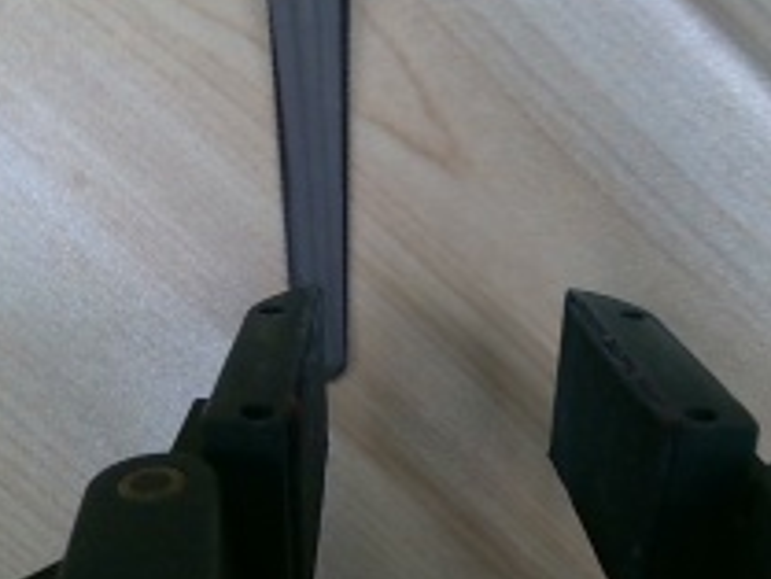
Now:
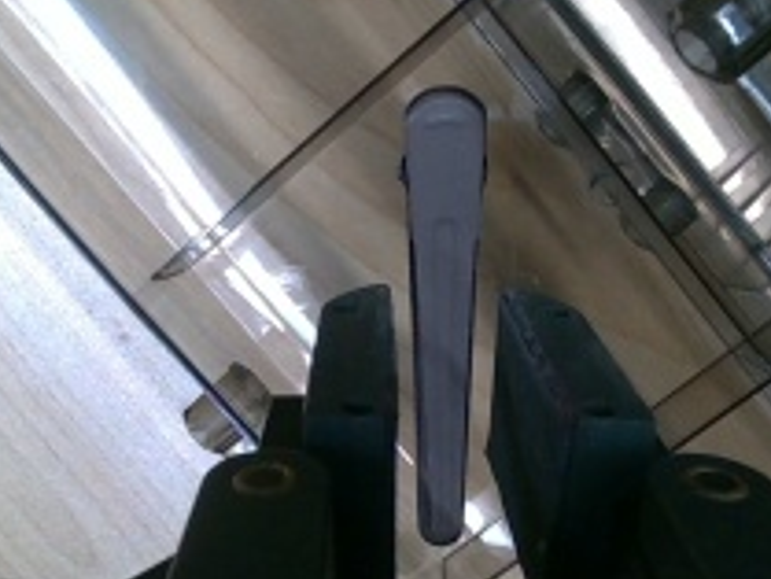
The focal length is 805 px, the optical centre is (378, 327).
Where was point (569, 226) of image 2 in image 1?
out of view
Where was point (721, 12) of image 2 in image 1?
moved
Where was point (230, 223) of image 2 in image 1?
out of view
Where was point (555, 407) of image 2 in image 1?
on the gripper
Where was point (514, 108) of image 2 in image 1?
out of view
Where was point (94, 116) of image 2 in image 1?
out of view
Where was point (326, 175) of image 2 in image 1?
out of view
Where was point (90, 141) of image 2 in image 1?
out of view
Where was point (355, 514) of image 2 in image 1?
on the gripper
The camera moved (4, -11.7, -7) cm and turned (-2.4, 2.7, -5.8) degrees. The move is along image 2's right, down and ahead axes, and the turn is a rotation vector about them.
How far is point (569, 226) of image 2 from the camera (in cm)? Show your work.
Same point in image 1: out of view, so can't triangulate
Depth: about 16.8 cm
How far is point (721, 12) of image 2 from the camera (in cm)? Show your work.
Same point in image 1: it moved, so can't triangulate
Depth: about 7.7 cm
